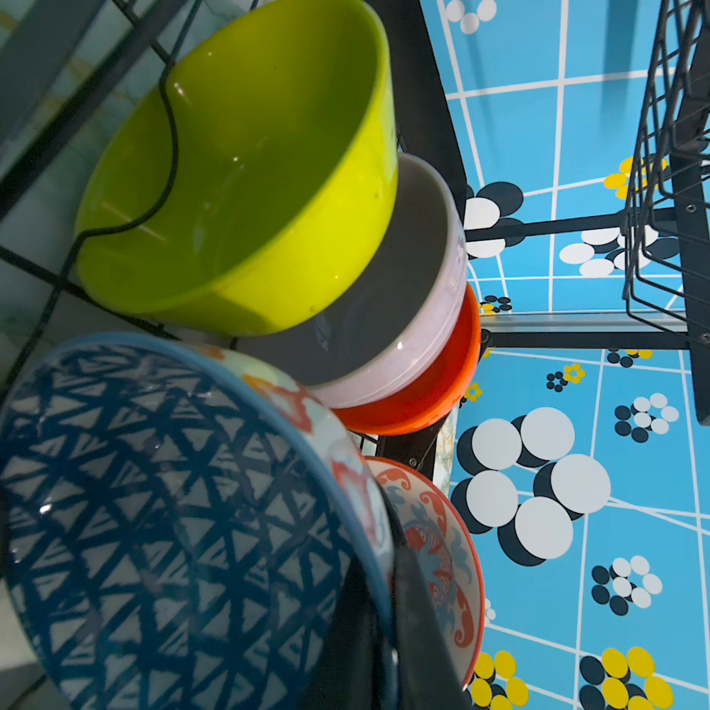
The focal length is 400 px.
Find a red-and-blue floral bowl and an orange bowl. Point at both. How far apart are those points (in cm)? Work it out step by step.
Red-and-blue floral bowl: pixel (440, 552), depth ~ 21.7 cm
Orange bowl: pixel (428, 393), depth ~ 21.3 cm
Offset across the image ~ 8.2 cm
Depth offset = 21.7 - 21.3 = 0.4 cm
Distance = sqrt(offset across the image**2 + depth offset**2) = sqrt(8.2**2 + 0.4**2) = 8.2 cm
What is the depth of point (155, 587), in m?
0.130
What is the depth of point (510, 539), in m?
0.570
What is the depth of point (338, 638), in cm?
6.8
